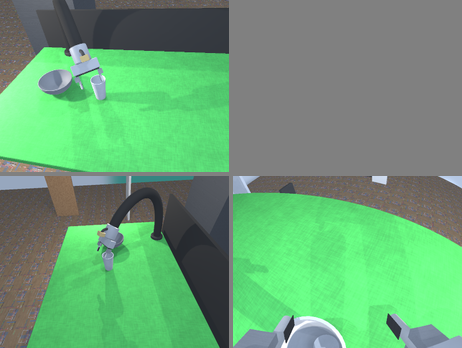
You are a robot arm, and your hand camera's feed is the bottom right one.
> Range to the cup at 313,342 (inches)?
7.1 in
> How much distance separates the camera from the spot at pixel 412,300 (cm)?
22.1 cm
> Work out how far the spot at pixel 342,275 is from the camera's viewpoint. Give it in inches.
9.9 in
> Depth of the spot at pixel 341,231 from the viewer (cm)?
31.3 cm
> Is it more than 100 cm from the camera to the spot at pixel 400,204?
yep
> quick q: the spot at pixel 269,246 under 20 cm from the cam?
nope
